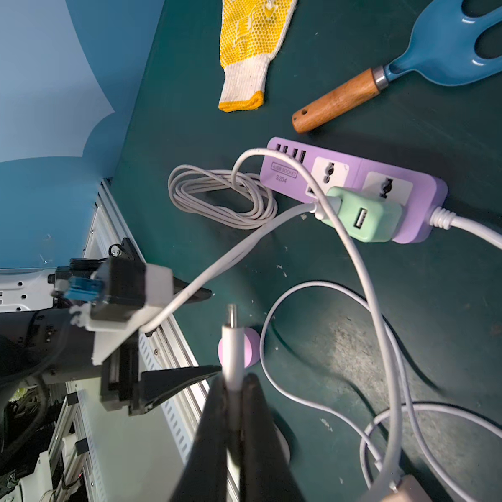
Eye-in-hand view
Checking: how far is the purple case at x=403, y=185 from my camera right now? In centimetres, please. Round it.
Roughly 20 centimetres.
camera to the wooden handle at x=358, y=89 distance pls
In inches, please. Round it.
Estimated at 10 inches.
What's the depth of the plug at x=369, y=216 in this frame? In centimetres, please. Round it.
Roughly 18 centimetres.
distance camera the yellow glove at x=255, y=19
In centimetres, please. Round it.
35 centimetres or so.
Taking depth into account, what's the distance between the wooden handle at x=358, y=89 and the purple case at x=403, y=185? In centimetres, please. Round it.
Approximately 10 centimetres.
